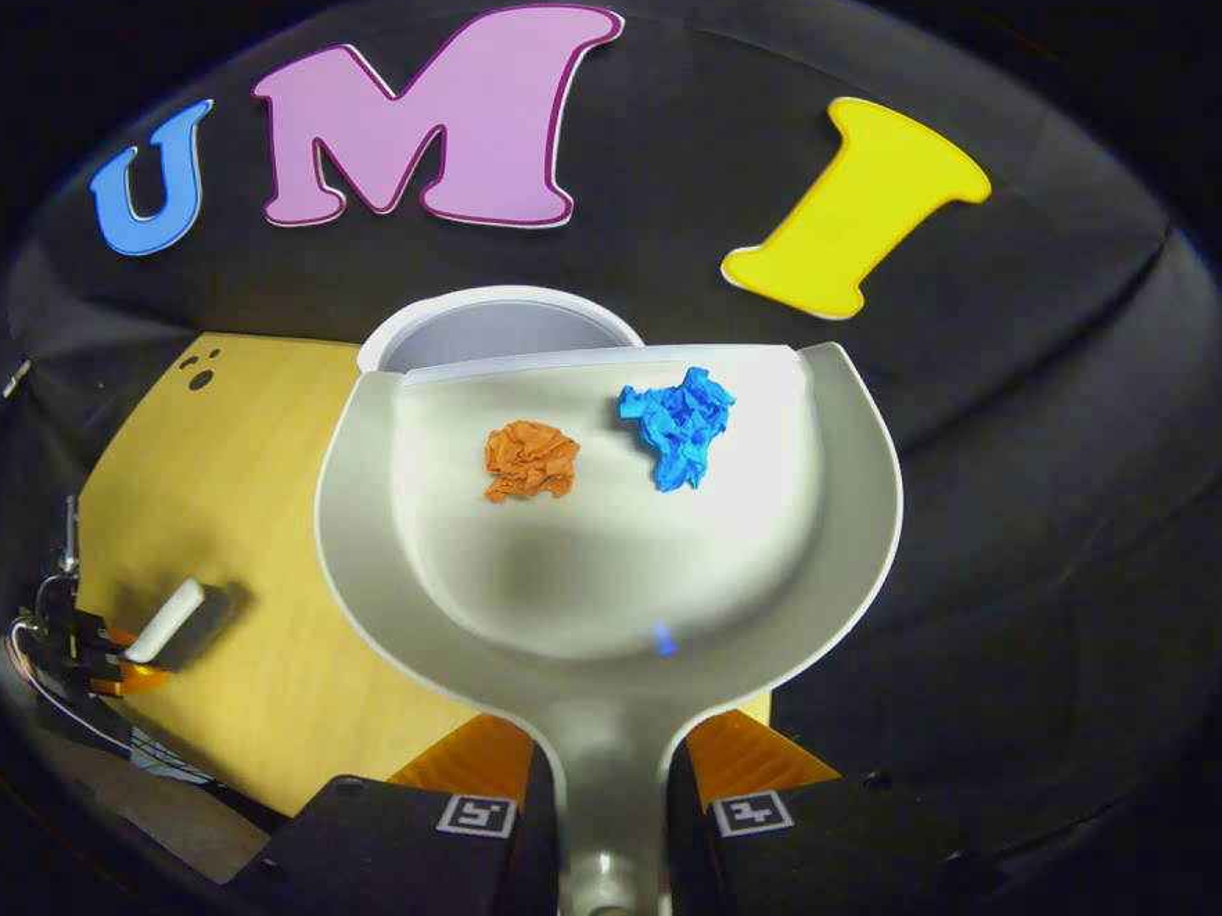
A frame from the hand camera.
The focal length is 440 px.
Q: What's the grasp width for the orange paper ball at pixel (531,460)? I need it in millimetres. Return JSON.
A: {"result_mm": 37}
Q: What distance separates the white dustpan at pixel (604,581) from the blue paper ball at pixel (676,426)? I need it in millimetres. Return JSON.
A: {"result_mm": 73}
